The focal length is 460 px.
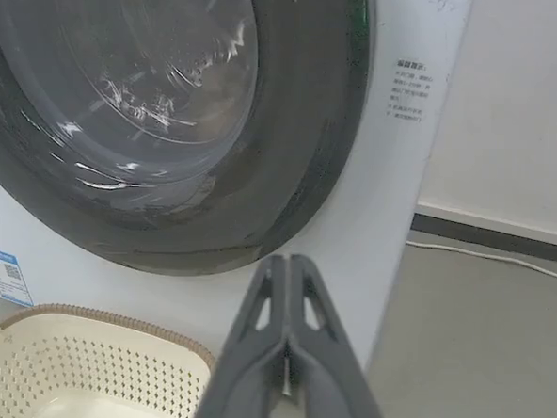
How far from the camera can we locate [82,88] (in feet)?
1.78

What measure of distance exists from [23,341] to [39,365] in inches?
1.94

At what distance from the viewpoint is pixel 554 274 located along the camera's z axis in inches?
36.98

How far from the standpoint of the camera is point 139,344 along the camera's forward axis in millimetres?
578

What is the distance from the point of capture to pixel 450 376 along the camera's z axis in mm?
718

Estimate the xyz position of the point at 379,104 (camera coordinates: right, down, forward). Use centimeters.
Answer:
(8.4, -8.6, 39.2)

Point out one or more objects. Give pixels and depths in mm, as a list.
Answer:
- door (129,67): 509 mm

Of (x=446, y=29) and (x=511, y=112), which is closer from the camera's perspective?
(x=446, y=29)

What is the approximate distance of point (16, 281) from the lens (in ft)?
2.33

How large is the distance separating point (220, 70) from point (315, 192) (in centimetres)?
16.8

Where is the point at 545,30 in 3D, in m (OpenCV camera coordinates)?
(0.451, -0.301, 0.792)

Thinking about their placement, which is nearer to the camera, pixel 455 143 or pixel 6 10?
pixel 6 10

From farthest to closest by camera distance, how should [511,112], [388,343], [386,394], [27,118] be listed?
1. [511,112]
2. [388,343]
3. [386,394]
4. [27,118]

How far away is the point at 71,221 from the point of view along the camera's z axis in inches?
21.13

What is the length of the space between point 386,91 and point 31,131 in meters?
0.39

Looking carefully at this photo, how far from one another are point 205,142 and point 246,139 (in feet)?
0.35

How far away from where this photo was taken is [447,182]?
973 millimetres

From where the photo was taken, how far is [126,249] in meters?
0.52
